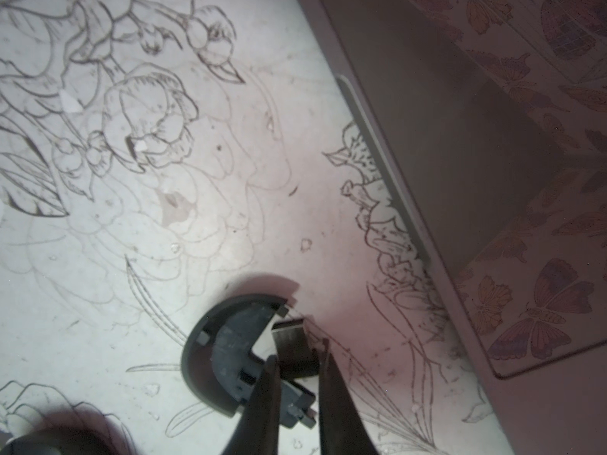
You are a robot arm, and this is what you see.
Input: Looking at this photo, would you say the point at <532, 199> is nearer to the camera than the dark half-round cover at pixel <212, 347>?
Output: Yes
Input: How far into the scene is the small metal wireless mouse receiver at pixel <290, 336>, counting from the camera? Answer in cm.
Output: Roughly 9.2 centimetres
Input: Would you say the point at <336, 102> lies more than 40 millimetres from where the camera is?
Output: Yes
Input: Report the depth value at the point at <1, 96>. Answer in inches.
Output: Roughly 3.2 inches
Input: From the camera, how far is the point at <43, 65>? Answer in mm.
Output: Roughly 78 millimetres
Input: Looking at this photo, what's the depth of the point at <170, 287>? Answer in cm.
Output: Roughly 9.5 centimetres
